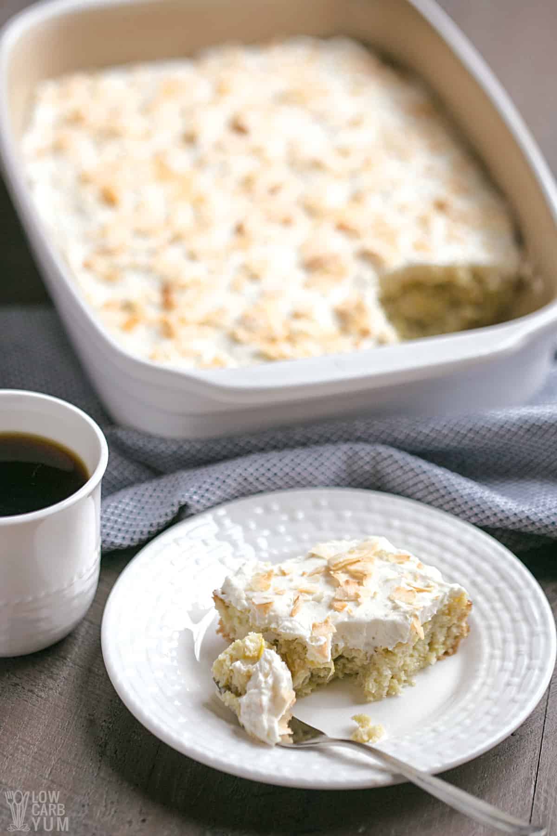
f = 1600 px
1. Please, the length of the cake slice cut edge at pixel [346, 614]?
8.7cm
